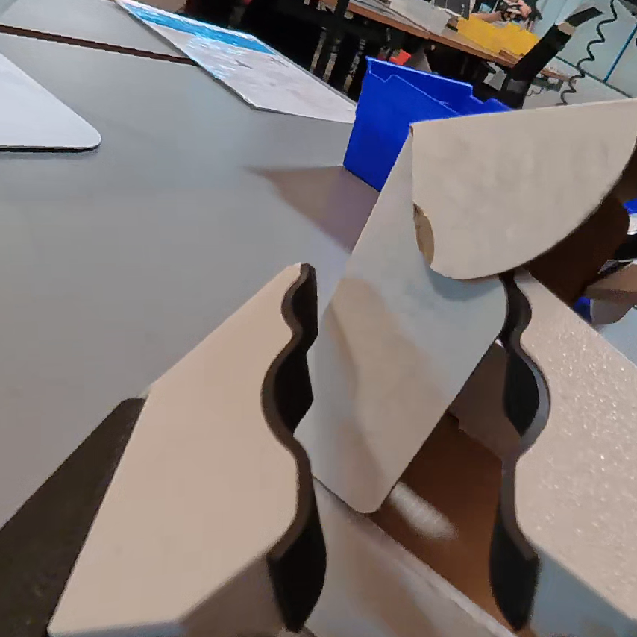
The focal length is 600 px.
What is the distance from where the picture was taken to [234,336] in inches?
4.37

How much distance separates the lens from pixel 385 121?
0.554 m

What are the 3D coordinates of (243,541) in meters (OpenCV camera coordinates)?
(-0.008, 0.026, 0.073)

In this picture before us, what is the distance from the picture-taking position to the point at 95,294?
1.008 ft

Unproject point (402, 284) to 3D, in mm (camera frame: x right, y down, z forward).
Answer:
(21, -8, 139)

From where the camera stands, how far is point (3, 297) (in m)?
0.285

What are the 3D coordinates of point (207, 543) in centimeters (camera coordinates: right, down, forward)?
(-1.2, 2.7, 7.4)

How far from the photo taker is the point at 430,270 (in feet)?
0.434

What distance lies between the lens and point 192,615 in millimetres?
66

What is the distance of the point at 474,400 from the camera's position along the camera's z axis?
0.992 feet

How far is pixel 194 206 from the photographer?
16.58 inches

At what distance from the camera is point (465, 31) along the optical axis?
3.935 metres
